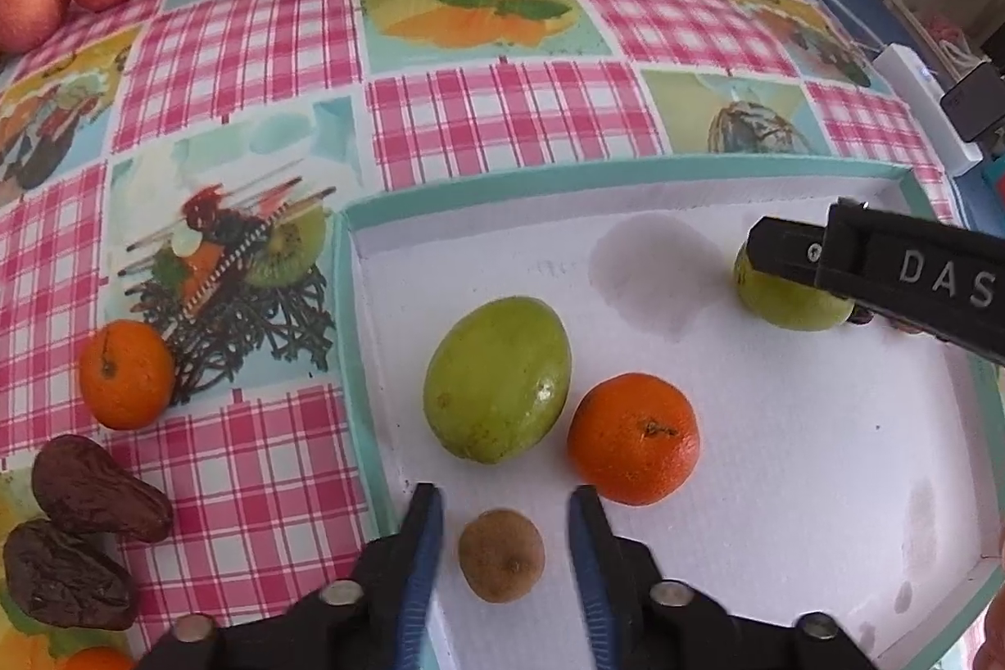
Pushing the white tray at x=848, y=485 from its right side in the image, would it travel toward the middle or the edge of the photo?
the middle
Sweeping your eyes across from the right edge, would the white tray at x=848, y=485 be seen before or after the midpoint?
before
